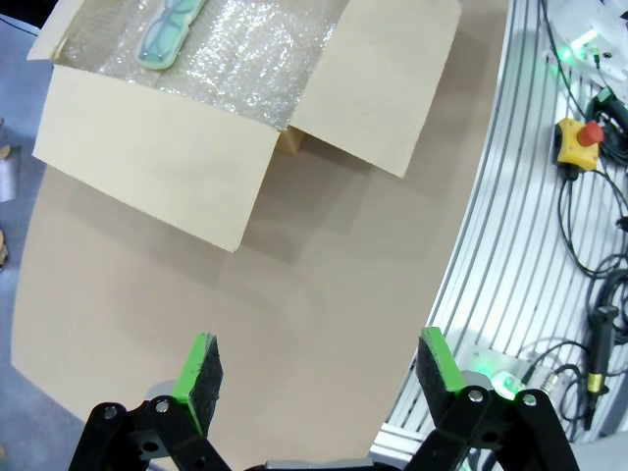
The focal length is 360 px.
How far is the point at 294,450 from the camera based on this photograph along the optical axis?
0.405 m

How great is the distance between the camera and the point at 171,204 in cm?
34.7

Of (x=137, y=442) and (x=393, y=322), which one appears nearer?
(x=137, y=442)

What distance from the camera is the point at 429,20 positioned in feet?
1.072

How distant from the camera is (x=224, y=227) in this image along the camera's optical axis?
0.344m

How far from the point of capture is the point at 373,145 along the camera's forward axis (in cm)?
32.6

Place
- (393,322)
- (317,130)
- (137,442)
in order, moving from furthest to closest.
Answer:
(393,322) > (317,130) > (137,442)

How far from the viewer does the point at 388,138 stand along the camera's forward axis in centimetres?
32.8

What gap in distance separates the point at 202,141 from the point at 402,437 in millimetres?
540

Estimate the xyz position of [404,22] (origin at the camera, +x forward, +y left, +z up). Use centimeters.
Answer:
(32.1, -9.7, 23.3)

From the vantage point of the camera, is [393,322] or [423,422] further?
[423,422]

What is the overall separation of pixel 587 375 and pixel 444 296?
368 millimetres

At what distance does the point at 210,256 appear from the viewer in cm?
41.9

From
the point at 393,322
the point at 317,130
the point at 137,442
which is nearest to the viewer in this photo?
the point at 137,442

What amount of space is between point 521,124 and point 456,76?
23.4 cm

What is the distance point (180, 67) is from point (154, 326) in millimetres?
346

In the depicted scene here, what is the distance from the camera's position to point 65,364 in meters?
0.426

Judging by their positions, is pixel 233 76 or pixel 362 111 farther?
pixel 233 76

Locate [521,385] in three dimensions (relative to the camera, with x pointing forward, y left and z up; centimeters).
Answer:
(46.7, -33.1, -23.0)

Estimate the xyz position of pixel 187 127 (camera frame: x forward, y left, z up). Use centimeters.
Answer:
(33.0, 12.6, 11.4)

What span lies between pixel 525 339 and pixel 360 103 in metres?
0.487

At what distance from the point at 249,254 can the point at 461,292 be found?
1.129 ft

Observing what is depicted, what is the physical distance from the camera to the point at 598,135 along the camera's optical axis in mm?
436
